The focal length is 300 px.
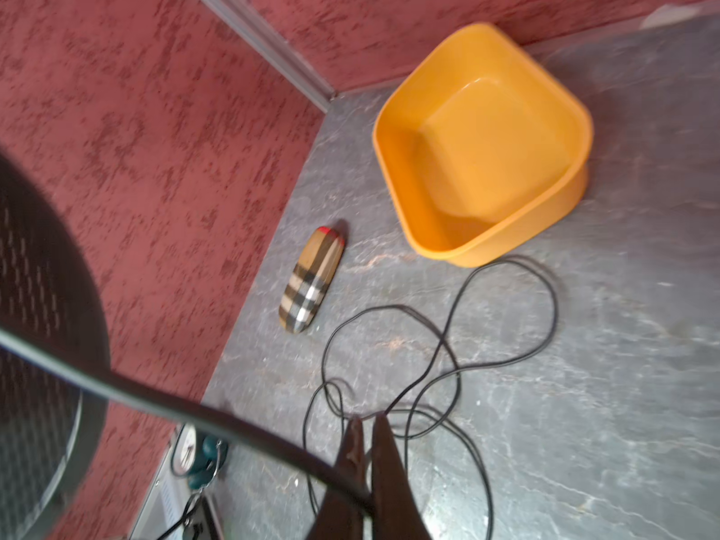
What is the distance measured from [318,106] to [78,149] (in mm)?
445

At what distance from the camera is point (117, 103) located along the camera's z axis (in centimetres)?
48.8

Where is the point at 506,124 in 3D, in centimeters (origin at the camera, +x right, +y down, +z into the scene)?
(16.2, -15.0, 32.9)

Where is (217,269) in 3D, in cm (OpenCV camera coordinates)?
(-30.4, -0.1, 65.2)

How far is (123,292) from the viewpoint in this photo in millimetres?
558

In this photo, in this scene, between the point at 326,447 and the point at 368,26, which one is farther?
the point at 368,26

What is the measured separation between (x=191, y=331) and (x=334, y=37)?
1.980 feet

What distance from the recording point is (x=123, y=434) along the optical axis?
0.624 meters

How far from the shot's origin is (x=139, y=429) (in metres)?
0.639

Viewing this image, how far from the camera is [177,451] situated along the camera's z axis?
52.0 cm

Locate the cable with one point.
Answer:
(90, 374)

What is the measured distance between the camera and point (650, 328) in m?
0.210

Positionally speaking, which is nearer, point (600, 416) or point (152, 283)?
point (600, 416)

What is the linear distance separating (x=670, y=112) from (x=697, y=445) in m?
0.227

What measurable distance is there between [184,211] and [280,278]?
0.225m

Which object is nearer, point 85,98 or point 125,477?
point 85,98

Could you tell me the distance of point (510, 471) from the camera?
0.794 ft

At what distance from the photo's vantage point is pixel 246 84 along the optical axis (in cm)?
59.6
